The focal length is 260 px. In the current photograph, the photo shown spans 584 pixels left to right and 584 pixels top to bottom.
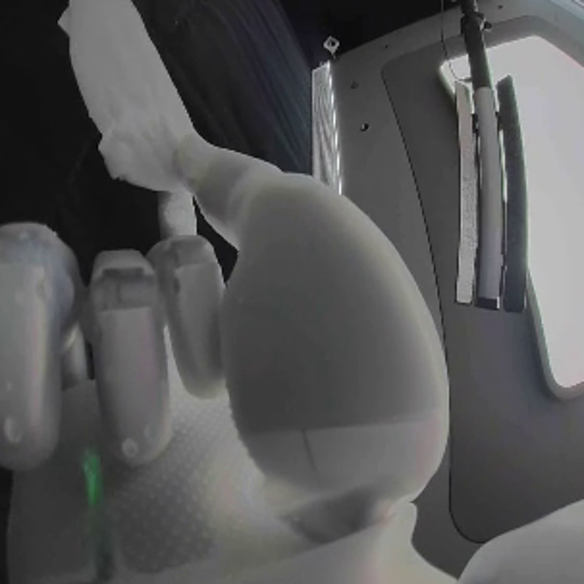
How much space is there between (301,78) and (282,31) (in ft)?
1.358

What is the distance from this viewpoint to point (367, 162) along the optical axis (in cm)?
178.3

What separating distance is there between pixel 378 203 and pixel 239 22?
1262 mm

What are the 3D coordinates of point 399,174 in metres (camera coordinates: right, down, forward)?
(0.754, -0.595, 1.629)

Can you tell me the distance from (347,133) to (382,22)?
4.078 feet

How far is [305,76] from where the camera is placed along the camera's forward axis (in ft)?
7.497

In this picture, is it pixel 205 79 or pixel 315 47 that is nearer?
pixel 205 79

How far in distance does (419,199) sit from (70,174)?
172.7 cm

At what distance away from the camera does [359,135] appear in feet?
6.204

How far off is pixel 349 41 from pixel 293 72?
87.9cm

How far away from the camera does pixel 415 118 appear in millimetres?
1688

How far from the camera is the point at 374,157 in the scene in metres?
1.761

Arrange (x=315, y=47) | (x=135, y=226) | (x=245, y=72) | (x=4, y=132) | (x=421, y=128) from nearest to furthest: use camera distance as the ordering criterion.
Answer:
(x=4, y=132) < (x=135, y=226) < (x=245, y=72) < (x=421, y=128) < (x=315, y=47)

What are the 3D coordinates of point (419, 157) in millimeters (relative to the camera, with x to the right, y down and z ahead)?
(903, -682, 1595)

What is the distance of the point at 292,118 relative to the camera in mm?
1719

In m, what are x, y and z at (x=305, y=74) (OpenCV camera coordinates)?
(0.220, -1.774, 2.297)

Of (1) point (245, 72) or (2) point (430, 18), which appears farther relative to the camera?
(2) point (430, 18)

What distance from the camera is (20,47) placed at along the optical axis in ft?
0.712

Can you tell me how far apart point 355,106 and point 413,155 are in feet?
2.335

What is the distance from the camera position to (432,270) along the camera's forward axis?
4.487 ft

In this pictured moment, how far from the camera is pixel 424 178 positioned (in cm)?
153.4

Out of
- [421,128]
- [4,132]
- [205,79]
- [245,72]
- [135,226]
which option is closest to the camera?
[4,132]
